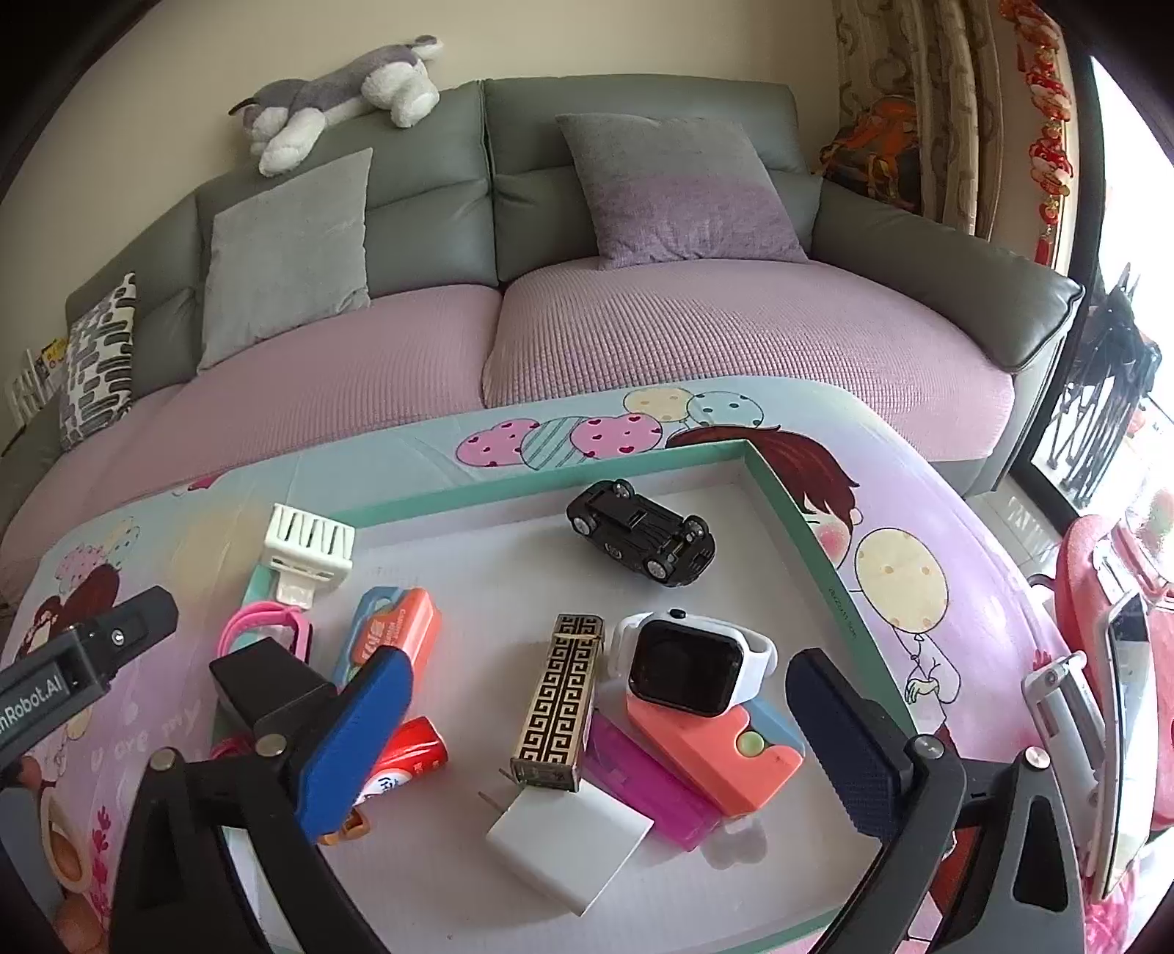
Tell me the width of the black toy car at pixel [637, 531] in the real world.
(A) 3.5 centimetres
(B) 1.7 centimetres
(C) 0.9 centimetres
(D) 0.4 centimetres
(A)
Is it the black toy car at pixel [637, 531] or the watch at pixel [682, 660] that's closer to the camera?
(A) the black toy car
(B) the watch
(B)
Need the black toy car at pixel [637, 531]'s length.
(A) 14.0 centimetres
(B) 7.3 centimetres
(B)
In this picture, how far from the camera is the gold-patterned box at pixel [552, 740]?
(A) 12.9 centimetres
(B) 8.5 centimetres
(A)
